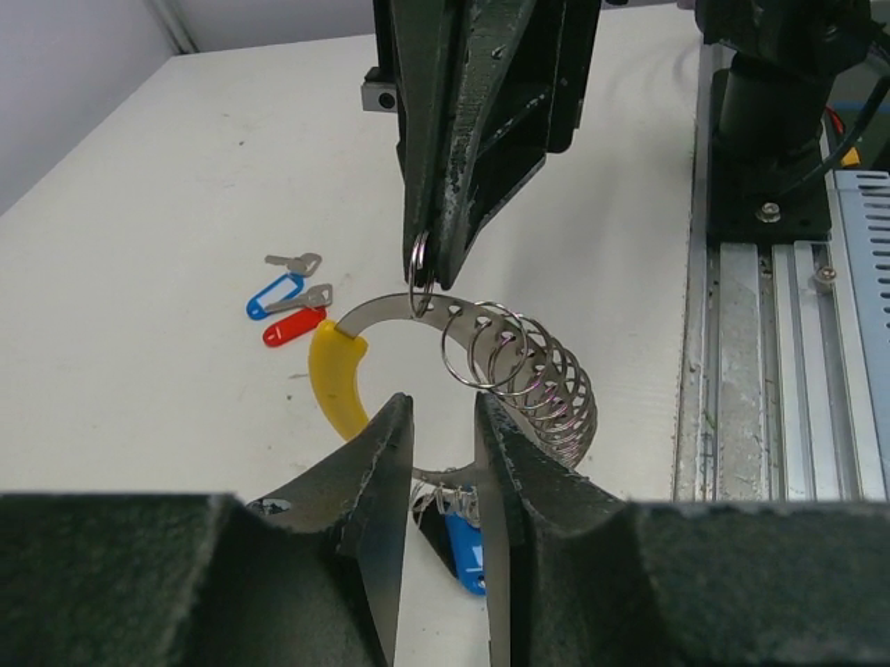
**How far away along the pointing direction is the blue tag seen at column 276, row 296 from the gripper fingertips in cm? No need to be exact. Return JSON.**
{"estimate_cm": 20}

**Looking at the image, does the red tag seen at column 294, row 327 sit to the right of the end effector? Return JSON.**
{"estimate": false}

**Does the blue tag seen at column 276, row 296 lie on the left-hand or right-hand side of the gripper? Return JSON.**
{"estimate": "left"}

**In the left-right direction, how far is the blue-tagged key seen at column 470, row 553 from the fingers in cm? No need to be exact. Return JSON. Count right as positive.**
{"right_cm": 1}

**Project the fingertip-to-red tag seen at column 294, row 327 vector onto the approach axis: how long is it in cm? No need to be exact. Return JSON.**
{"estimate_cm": 17}

